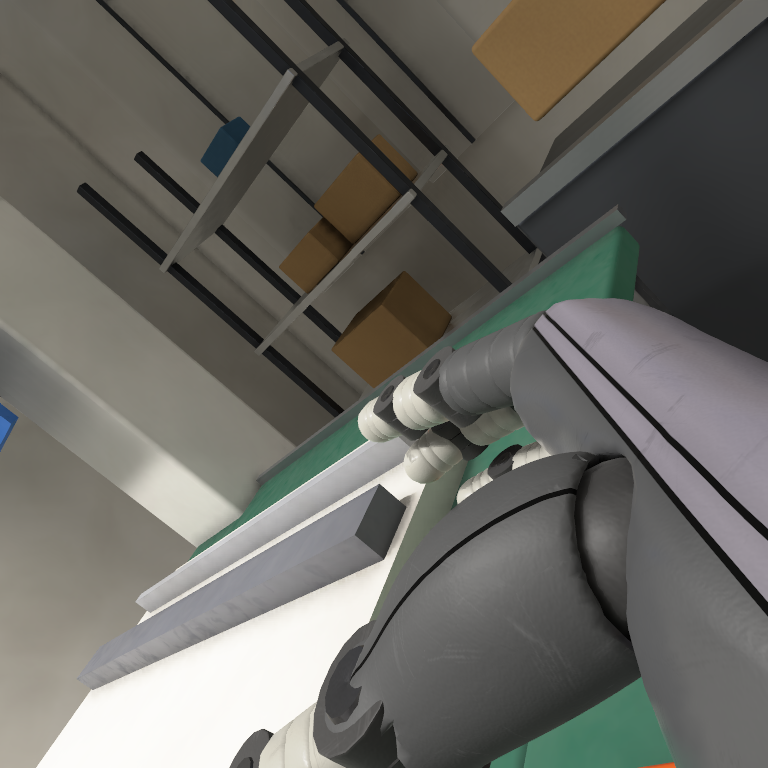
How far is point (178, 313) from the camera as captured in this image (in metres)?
3.141

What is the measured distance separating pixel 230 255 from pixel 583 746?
3284 millimetres

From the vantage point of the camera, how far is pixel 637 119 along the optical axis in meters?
1.024

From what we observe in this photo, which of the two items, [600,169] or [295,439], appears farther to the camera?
[295,439]

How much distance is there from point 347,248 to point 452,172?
466 mm

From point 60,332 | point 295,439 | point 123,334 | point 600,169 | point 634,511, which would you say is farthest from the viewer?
point 295,439

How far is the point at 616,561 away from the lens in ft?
0.232

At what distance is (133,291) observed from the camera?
119.71 inches

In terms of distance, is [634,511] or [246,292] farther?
[246,292]

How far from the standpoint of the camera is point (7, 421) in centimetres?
127.7

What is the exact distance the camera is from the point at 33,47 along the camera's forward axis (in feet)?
9.835

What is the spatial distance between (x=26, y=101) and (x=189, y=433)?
8.355ft

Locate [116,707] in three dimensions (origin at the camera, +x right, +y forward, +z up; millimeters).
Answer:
(-431, 1033, -521)

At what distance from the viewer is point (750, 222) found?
1079mm

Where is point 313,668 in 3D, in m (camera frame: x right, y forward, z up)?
(-0.064, 0.585, -0.260)

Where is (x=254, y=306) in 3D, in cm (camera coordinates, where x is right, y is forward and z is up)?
(-70.1, 346.9, 41.9)

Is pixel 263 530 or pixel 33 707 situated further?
pixel 33 707

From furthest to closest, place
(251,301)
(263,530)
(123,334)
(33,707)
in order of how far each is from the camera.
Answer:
(251,301) → (33,707) → (123,334) → (263,530)

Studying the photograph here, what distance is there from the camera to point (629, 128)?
1.036 m

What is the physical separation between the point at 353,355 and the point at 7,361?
4.355ft

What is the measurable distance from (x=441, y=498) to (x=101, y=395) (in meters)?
1.072

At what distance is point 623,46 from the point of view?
2189 mm
